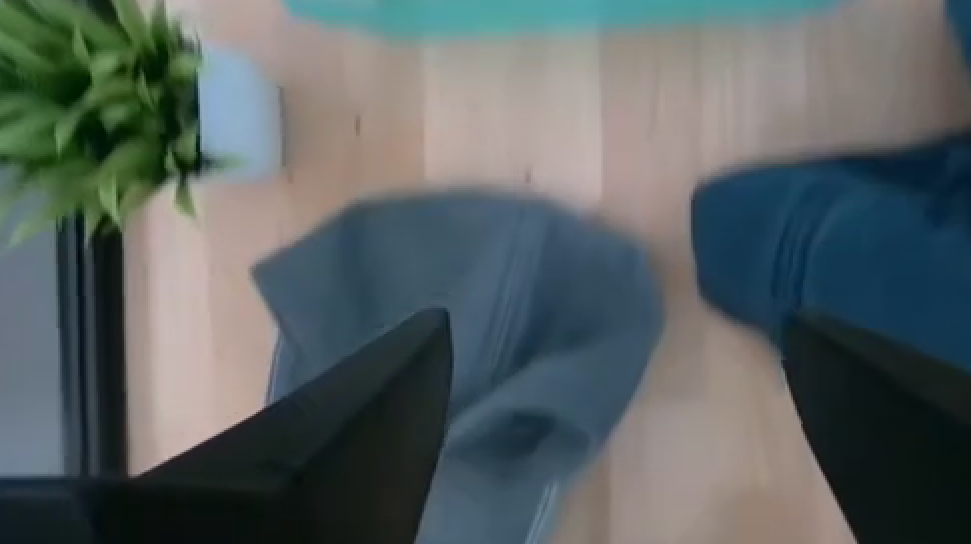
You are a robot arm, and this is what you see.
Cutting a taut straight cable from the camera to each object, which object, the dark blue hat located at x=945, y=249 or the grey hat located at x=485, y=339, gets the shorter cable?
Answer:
the dark blue hat
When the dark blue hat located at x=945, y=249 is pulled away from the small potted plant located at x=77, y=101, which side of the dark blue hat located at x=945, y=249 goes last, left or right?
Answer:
left
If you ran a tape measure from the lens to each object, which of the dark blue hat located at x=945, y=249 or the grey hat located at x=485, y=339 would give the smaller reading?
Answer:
the dark blue hat
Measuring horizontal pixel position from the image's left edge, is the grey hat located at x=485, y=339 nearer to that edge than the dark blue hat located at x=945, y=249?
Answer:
yes
